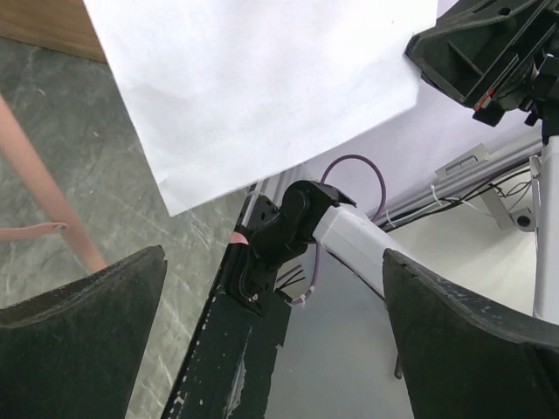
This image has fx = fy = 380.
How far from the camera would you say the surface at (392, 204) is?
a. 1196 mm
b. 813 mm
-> b
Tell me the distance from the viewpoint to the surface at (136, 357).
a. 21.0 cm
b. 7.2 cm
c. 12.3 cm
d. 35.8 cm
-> c
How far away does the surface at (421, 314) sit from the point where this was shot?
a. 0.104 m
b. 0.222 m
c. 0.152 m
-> a
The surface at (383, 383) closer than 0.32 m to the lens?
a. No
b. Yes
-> a
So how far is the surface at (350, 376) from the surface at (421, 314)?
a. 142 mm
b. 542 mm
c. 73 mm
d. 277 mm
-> b
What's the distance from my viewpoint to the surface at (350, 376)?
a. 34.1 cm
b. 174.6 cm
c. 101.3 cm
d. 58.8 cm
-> d
